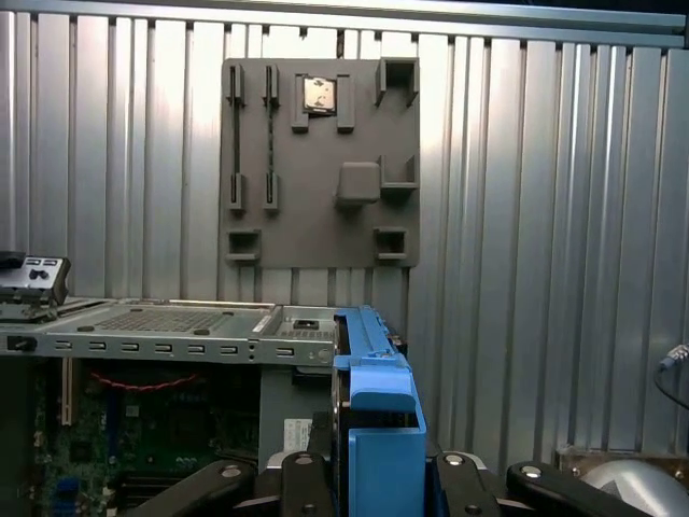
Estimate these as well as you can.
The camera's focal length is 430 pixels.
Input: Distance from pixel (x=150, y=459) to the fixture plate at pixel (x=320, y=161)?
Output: 358 mm
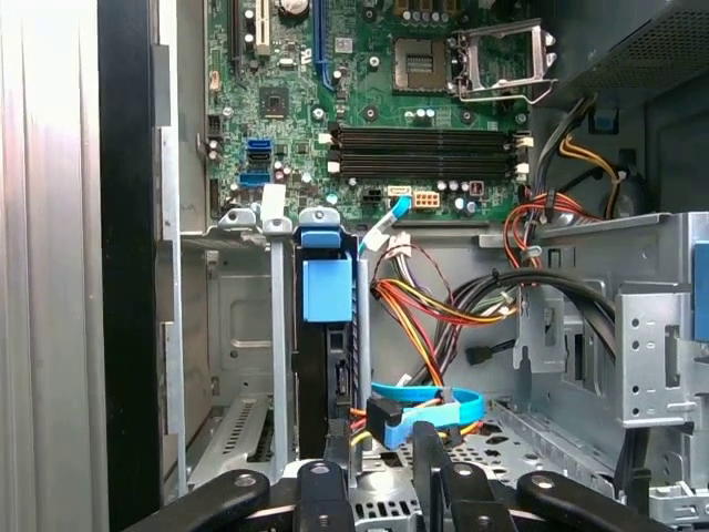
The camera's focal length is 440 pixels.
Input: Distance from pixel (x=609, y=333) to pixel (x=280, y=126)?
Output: 252 mm
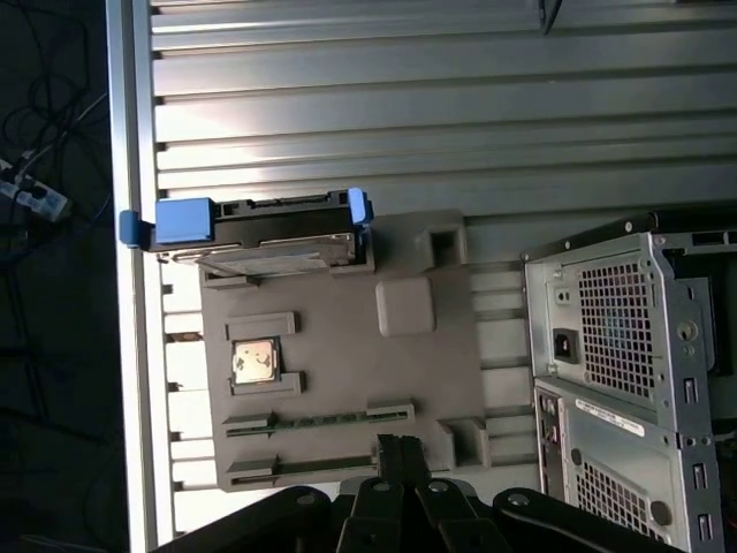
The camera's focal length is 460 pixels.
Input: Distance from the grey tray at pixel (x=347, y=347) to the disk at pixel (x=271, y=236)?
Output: 164 mm
